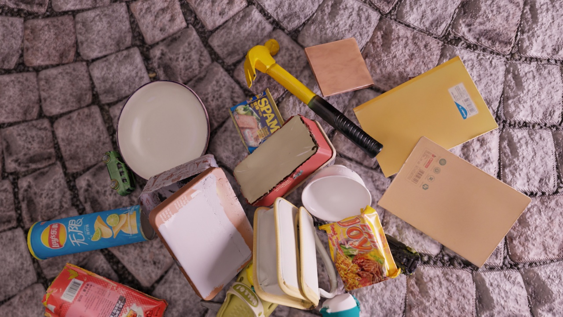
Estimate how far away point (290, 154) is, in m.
0.649
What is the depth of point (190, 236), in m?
0.570
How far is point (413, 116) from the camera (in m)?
0.719
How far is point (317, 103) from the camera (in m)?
0.718
